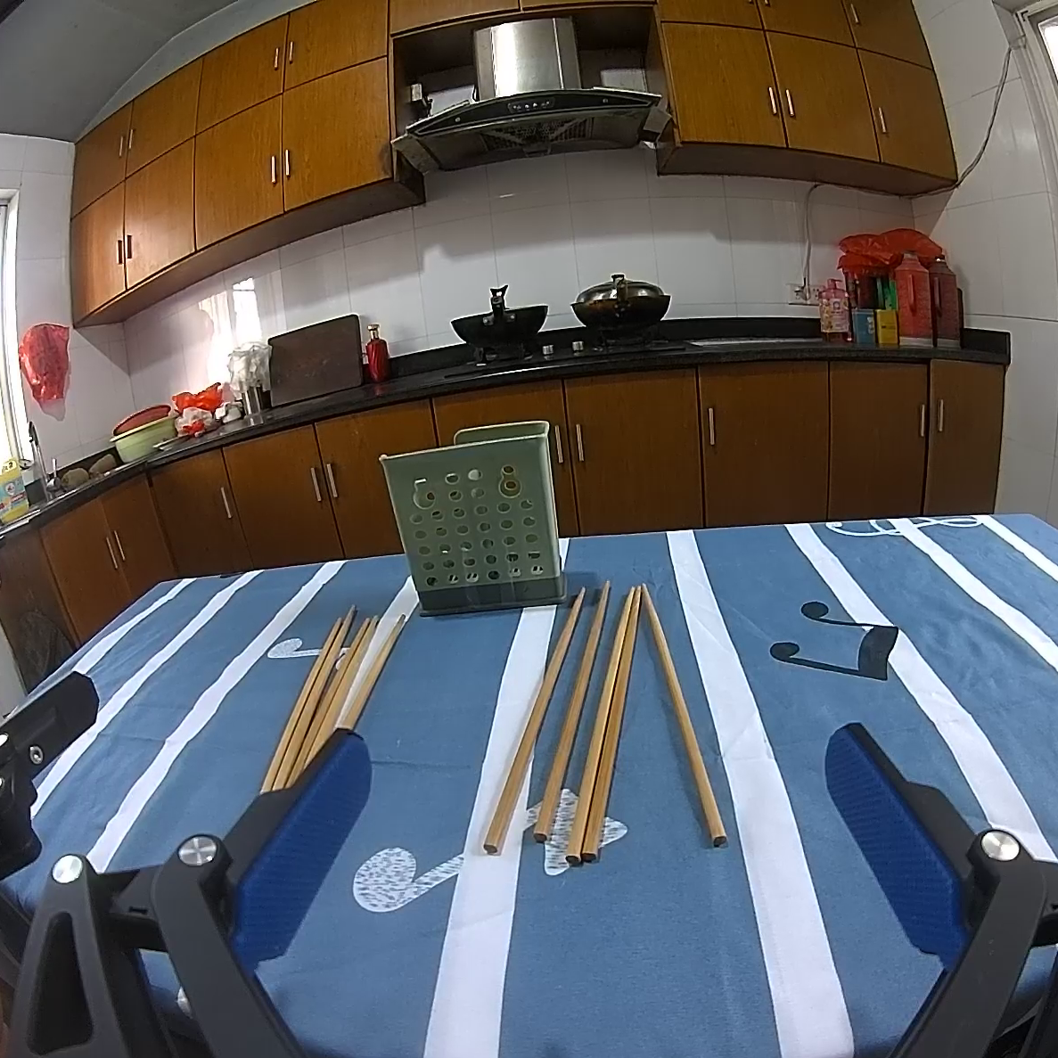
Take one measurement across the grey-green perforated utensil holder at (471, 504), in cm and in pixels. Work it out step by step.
Real span ≈ 12.9 cm
Edges: (397, 526), (555, 511)
Span in pixels = √((555 - 397)² + (526 - 511)²) = 159 px
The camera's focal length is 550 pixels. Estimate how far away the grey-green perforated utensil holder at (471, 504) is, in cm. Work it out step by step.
Depth = focal length · real span / span in pixels = 550 · 12.9 / 159 = 44.6 cm
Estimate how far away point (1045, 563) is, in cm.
43.9
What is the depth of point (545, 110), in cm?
120.2
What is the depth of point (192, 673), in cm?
39.2
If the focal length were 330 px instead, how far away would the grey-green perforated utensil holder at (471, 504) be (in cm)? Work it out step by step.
Depth = focal length · real span / span in pixels = 330 · 12.9 / 159 = 26.8 cm
